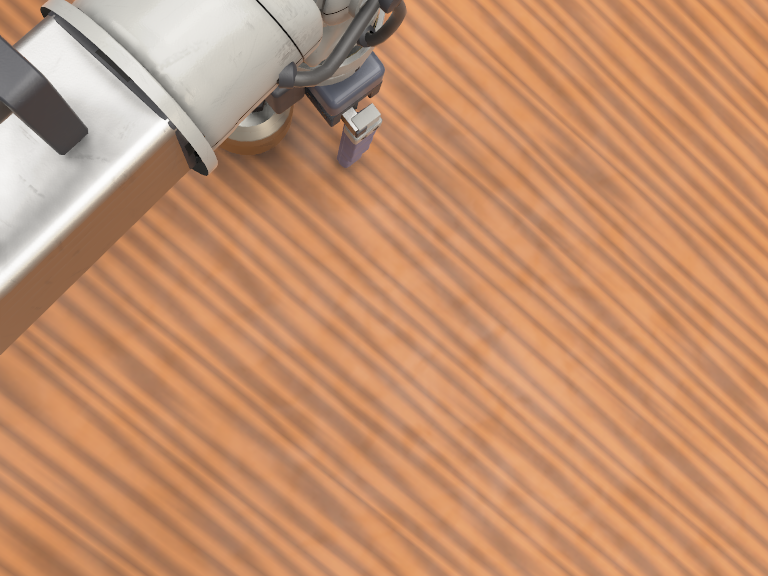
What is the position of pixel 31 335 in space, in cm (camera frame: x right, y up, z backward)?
(-25.0, -3.4, -45.1)

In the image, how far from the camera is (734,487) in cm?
54.6

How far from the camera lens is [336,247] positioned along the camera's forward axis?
1.631 ft

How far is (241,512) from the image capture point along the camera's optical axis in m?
0.468

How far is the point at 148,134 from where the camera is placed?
207mm

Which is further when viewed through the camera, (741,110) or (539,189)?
(741,110)

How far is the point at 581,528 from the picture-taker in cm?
51.7

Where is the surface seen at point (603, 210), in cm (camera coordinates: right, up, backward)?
(18.7, 6.6, -54.3)

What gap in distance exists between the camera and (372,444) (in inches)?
19.29

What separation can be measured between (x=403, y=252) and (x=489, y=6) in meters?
0.225

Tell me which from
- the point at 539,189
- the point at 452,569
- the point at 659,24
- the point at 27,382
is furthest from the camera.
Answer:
the point at 659,24

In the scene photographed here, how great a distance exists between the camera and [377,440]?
1.611 feet

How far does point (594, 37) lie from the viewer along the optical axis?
1.822ft

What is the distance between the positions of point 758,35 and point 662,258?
0.774 ft

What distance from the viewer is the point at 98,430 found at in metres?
0.454

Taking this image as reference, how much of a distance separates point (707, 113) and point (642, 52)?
3.18 inches

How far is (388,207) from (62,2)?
324 mm

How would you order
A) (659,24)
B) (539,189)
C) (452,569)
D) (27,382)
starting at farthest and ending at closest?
1. (659,24)
2. (539,189)
3. (452,569)
4. (27,382)

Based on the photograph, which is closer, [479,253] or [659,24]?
[479,253]

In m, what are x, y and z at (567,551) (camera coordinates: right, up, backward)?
(0.148, -0.212, -0.513)

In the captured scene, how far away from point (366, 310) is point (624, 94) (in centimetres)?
29.8

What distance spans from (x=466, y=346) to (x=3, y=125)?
14.78 inches
